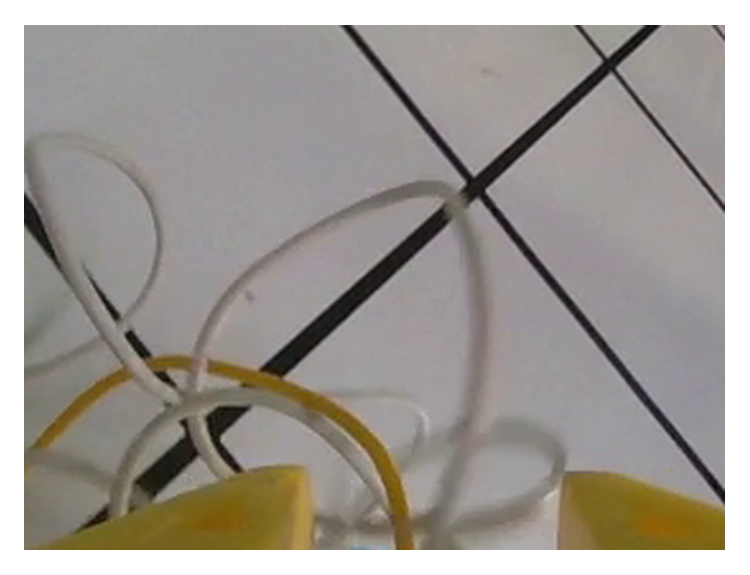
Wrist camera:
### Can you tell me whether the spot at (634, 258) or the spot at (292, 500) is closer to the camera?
the spot at (292, 500)

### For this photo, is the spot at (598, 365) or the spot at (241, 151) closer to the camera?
the spot at (241, 151)

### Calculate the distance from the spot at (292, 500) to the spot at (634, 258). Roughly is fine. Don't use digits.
eight inches

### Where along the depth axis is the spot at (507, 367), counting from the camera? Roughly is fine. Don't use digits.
eight inches

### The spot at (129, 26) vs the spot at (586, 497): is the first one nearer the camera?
nope

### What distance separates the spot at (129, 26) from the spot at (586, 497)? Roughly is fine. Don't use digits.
five inches

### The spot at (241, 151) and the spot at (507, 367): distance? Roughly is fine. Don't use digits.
three inches

